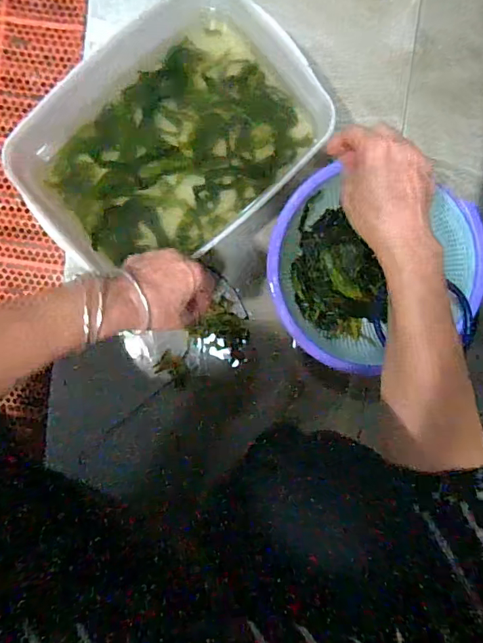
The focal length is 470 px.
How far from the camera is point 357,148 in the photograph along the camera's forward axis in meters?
0.376

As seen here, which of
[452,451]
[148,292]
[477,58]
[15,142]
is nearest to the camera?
[452,451]

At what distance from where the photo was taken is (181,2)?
527mm

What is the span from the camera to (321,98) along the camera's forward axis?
19.89 inches

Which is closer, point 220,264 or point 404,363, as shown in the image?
point 404,363

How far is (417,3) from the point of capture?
58.7 centimetres

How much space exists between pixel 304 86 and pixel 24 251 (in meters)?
0.411

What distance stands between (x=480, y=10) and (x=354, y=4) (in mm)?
155

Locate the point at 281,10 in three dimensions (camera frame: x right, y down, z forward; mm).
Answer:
(52, -398, 597)

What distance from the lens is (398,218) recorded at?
1.150ft

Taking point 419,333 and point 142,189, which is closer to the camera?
point 419,333

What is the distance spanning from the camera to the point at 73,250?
51.3cm

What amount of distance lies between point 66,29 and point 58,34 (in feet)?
0.040

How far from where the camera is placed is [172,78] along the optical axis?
561 millimetres

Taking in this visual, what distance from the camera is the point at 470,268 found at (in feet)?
1.743

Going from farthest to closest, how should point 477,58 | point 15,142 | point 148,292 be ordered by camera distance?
point 477,58 > point 15,142 > point 148,292

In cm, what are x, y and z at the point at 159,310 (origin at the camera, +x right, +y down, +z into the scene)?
(-6.9, -1.0, 39.8)

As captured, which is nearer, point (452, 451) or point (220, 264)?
point (452, 451)

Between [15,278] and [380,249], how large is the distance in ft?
1.603

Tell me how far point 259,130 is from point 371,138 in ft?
0.795

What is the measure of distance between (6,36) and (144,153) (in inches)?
9.70

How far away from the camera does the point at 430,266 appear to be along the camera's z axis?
1.139 ft

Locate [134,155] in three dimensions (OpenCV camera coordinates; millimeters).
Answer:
(-129, -201, 570)
